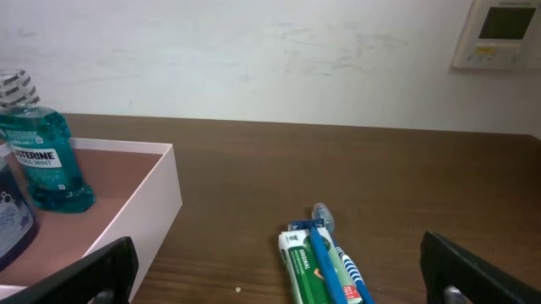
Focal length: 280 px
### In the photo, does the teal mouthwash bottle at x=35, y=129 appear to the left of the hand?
Yes

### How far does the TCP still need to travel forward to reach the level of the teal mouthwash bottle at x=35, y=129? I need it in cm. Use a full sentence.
Along the tool axis, the teal mouthwash bottle at x=35, y=129 sits beyond the tool tip by 19.5 centimeters.

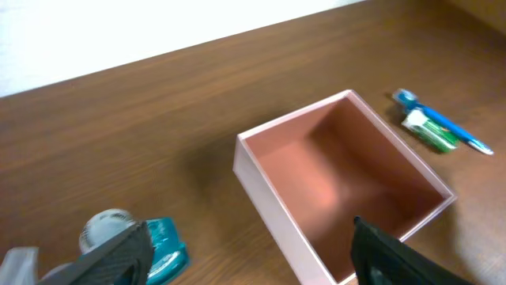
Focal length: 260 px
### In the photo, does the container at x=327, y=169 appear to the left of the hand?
No

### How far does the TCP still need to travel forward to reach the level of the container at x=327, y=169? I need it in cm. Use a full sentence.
Along the tool axis, the container at x=327, y=169 sits beyond the tool tip by 27.9 centimeters.

